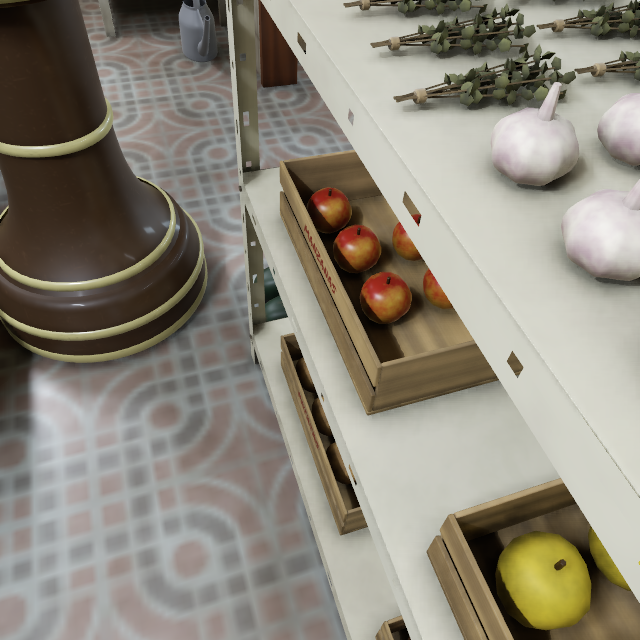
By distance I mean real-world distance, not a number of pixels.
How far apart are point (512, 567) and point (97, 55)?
2.566 m

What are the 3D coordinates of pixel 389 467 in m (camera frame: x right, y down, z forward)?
(0.081, 0.172, 0.655)

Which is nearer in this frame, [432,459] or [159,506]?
[432,459]

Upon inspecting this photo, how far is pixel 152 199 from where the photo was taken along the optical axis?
1390 mm

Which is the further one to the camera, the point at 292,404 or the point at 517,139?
the point at 292,404

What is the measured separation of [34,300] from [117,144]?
0.395 m

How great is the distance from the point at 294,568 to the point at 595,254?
0.989 m

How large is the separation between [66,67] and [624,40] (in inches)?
36.13

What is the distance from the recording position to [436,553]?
0.565 metres

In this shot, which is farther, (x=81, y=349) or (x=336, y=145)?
(x=336, y=145)

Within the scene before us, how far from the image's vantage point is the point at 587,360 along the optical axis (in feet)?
0.866

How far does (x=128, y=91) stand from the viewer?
2213mm

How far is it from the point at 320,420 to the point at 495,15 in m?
0.807

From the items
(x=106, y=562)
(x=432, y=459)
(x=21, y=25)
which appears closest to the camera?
(x=432, y=459)

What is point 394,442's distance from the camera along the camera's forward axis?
2.219 ft

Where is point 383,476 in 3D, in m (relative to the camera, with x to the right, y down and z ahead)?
(0.073, 0.180, 0.648)

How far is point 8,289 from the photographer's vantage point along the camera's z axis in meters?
1.277

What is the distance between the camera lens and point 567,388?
0.253 metres

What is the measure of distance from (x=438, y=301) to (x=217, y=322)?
834 millimetres

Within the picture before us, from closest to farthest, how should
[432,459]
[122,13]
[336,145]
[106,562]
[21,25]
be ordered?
[432,459], [21,25], [106,562], [336,145], [122,13]

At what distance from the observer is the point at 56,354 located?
1349 mm

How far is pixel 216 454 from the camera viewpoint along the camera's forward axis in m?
1.247

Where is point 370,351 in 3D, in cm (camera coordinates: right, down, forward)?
(5.7, 3.5, 63.1)
